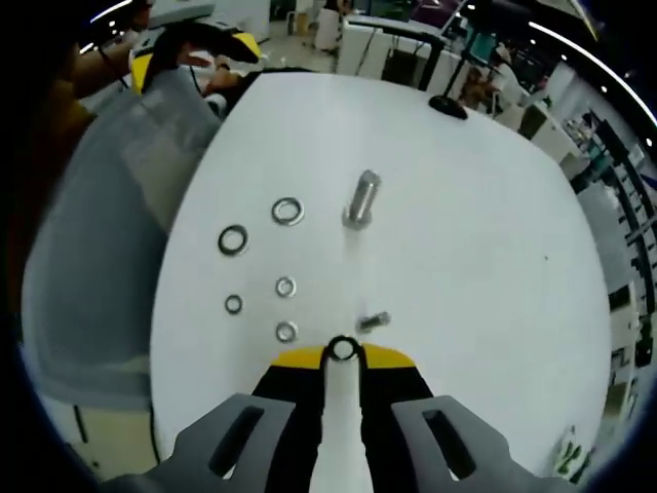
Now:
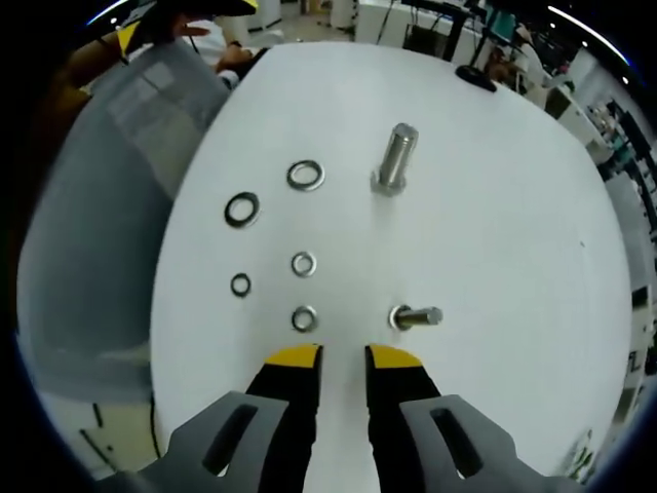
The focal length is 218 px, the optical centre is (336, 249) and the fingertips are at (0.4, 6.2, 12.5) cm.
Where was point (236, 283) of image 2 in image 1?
[229, 303]
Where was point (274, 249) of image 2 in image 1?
[261, 274]
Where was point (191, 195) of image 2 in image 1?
[186, 225]
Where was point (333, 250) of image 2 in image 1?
[311, 274]
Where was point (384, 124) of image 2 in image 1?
[356, 163]
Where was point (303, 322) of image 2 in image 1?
[285, 334]
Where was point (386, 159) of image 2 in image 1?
[354, 200]
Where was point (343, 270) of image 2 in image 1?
[318, 292]
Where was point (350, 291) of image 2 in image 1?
[324, 308]
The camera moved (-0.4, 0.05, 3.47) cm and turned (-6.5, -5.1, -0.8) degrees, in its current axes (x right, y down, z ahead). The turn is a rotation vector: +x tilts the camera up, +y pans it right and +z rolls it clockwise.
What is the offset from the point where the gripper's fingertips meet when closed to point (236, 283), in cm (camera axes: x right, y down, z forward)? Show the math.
In image 1: (229, 303)
Lens distortion: too large to triangulate
Depth ≈ 15.8 cm
Right of the camera ≈ -7.9 cm
Down from the camera ≈ 2.7 cm
From the fingertips = (right, down, depth) - fingertips = (-7.9, 2.7, 15.8) - (0.4, 6.2, 12.5) = (-8.3, -3.5, 3.3) cm
Between the fingers? no
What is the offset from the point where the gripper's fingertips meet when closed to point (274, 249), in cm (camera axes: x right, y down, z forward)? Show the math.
In image 1: (261, 274)
Lens distortion: small
Without the rotation = (261, 274) rotated by (6.5, 5.1, 0.8) degrees = (282, 248)
Shift in x = 282 - 274 = 8 px, too small to triangulate
Depth ≈ 16.8 cm
Right of the camera ≈ -4.9 cm
Down from the camera ≈ -0.1 cm
From the fingertips = (right, down, depth) - fingertips = (-4.9, -0.1, 16.8) - (0.4, 6.2, 12.5) = (-5.3, -6.3, 4.3) cm
Between the fingers? no
